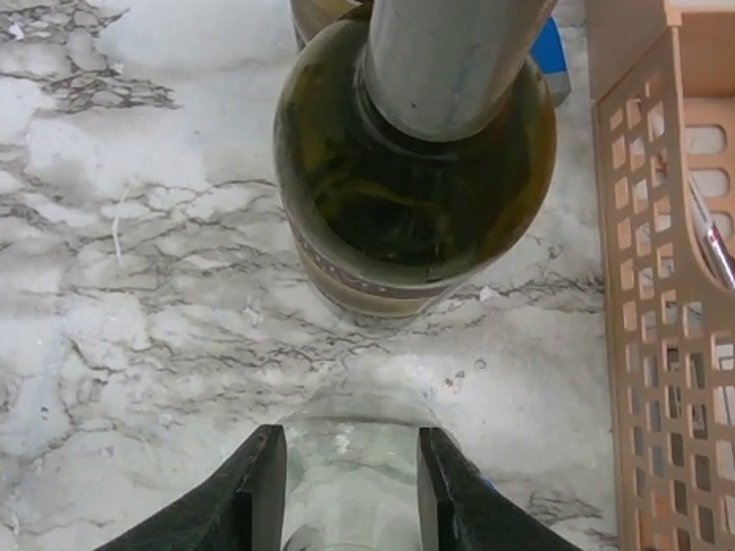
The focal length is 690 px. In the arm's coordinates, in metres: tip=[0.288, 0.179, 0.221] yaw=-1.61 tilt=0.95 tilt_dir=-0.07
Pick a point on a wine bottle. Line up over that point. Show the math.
Wine bottle: at (417, 108)
Going straight down, the gripper lands at: (352, 423)
Error right in the image ≈ 0.011 m
Error up in the image ≈ 0.062 m
Image right, in the arm's axes = (cos(yaw), sin(yaw)) = (cos(-1.61), sin(-1.61)) = (-0.039, -0.999)
Image up, in the arm's axes = (-sin(yaw), cos(yaw)) = (0.999, -0.039)
Move = error right × image right + error up × image up = 0.011 × (-0.039, -0.999) + 0.062 × (0.999, -0.039) = (0.062, -0.013) m
New position = tip + move = (0.288, 0.179) + (0.062, -0.013) = (0.350, 0.166) m
Distance to move = √(0.062² + (-0.013)²) = 0.063 m
Lined up before moving (within 0.02 m)? 0.063 ≥ 0.02, so no
